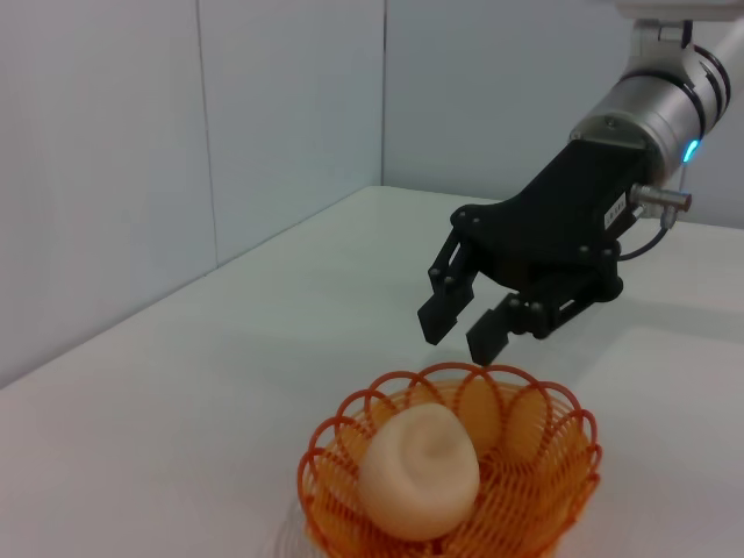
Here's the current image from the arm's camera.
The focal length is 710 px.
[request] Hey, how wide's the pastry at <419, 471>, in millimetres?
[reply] 61 millimeters
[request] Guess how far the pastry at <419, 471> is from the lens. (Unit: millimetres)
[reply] 334 millimeters
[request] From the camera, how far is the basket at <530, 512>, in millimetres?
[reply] 360 millimeters
